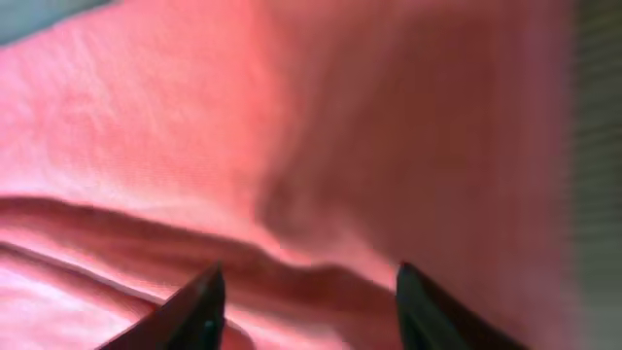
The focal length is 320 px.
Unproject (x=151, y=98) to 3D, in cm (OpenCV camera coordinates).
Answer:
(-6.2, -2.9, 12.3)

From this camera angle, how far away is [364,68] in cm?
9.9

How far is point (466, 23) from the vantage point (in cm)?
8.9

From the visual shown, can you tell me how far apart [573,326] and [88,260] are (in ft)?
0.632

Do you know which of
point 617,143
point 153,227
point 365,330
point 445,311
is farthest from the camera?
point 153,227

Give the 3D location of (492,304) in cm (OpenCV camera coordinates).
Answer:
(6.1, 4.3, 10.3)

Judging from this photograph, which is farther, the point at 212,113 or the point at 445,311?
the point at 212,113

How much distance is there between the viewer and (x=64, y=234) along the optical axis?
0.497 ft

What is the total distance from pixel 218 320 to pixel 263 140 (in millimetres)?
60

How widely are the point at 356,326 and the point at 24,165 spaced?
0.169 metres

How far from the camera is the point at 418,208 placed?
10.3 cm

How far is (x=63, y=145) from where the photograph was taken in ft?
0.462

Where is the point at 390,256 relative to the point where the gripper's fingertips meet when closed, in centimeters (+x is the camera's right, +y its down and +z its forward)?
(2.9, -0.6, 1.5)

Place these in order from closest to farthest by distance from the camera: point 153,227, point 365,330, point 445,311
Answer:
point 445,311
point 365,330
point 153,227

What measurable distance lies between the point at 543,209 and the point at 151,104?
14.1 cm

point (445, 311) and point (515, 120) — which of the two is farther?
point (515, 120)

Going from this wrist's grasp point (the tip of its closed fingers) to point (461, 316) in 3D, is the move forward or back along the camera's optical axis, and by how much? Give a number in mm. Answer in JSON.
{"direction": "back", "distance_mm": 32}

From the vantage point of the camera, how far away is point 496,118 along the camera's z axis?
0.092m

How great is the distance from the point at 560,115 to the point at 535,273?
1.91 inches

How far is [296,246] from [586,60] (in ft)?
0.341

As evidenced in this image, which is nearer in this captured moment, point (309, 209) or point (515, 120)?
point (515, 120)

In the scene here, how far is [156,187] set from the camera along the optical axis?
0.131 m

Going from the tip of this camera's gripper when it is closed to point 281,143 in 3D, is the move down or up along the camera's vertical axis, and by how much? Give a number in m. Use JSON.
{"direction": "up", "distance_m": 0.046}

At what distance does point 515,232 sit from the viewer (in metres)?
0.097

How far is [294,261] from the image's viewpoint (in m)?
0.120

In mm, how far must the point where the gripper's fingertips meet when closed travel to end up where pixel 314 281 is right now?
26

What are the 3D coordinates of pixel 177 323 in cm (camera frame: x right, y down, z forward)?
(-2.6, 3.0, 6.3)
